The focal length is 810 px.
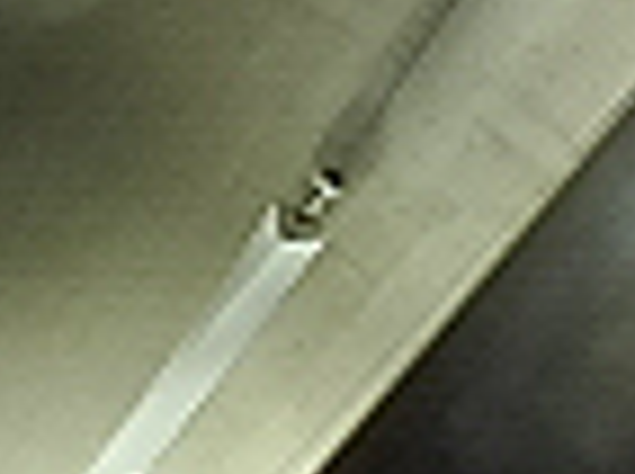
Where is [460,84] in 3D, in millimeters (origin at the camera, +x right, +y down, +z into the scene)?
(140, -151, 793)

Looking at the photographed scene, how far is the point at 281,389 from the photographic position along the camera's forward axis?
0.924 meters

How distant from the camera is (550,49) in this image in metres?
0.758

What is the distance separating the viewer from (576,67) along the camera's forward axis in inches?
29.45

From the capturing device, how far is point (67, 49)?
0.210 metres

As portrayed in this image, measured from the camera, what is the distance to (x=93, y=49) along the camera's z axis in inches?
8.58

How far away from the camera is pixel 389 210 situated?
824 mm

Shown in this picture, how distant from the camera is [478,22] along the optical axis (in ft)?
2.565

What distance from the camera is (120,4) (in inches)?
8.40

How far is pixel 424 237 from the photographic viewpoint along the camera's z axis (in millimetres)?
824

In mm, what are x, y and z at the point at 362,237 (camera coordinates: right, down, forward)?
(45, -1, 834)
